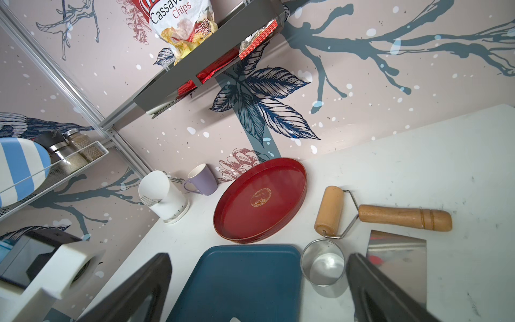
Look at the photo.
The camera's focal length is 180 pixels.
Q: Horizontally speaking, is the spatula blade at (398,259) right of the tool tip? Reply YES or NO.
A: YES
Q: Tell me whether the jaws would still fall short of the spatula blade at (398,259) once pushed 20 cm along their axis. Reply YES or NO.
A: NO
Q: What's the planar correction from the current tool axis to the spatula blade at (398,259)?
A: right by 20.3 cm, down by 15.3 cm
